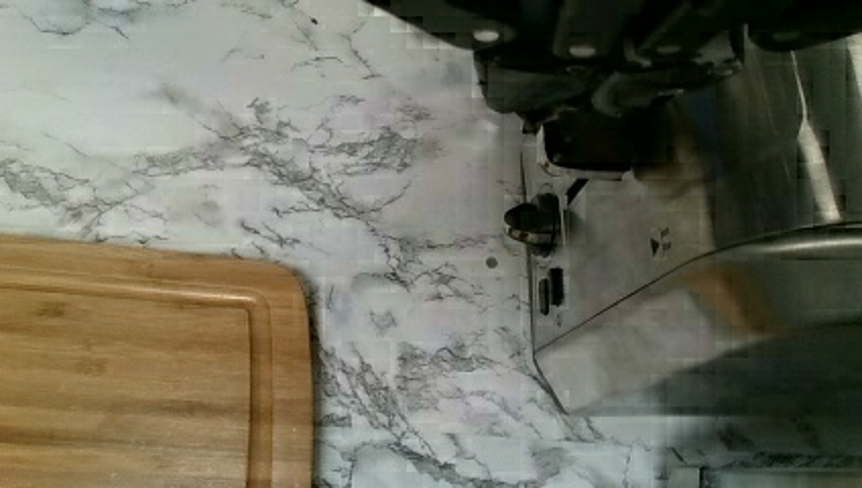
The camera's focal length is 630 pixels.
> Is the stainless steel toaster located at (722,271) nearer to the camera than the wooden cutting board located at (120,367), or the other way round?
the stainless steel toaster
